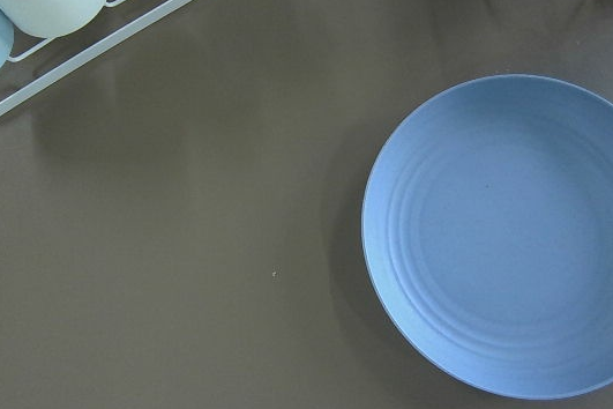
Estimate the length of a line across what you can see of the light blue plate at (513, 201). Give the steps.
Physical size ≈ 22.5 cm
Opposite edges: (511, 75), (511, 395)
Apparent size = 395 - 75 = 320 px
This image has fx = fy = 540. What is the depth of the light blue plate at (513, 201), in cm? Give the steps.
Depth = focal length · physical size / apparent size = 540 · 22.5 / 320 = 38.0 cm
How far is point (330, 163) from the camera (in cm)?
41.3
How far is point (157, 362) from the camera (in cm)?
39.2
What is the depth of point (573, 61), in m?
0.421
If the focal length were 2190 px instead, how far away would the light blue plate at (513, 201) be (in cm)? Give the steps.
Depth = focal length · physical size / apparent size = 2190 · 22.5 / 320 = 154.0 cm
